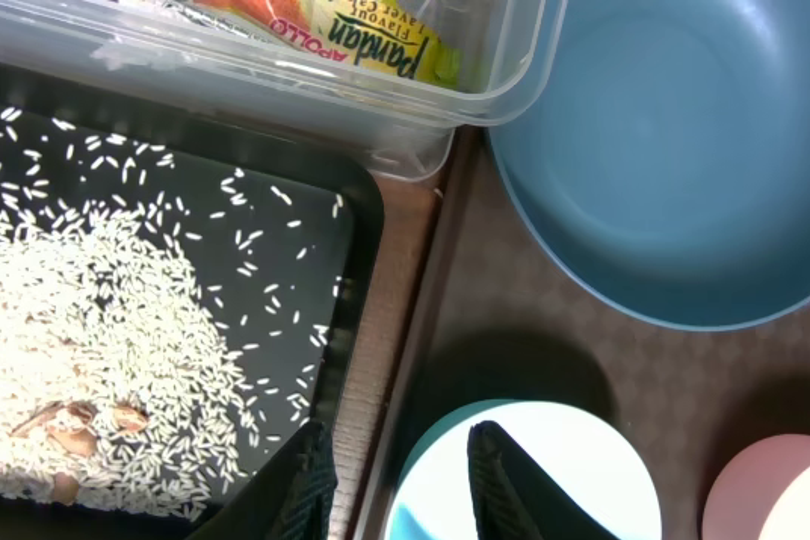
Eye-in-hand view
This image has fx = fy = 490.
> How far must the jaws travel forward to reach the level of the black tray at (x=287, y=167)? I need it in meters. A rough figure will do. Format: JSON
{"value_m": 0.15}
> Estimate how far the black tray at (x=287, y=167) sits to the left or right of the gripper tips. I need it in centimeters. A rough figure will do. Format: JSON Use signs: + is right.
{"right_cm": -5}
